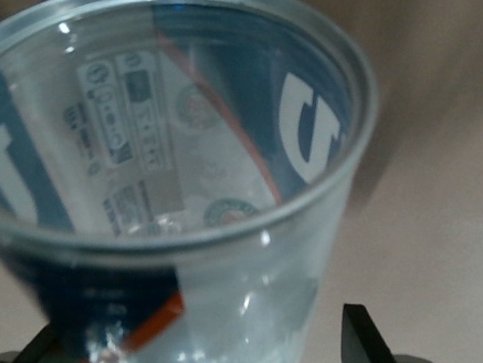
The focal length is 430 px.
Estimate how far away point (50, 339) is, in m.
0.123
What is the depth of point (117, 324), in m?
0.104
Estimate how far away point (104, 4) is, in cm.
11.3
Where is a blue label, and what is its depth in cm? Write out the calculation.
Position in the image: (255, 79)
Opposite edges: (222, 103), (305, 36)
Apparent size = √((305 − 222)² + (103 − 36)²) = 107 px
True size ≈ 3.3 cm
Depth = focal length × true size ÷ apparent size = 430 × 3.3 ÷ 107 = 13.3 cm
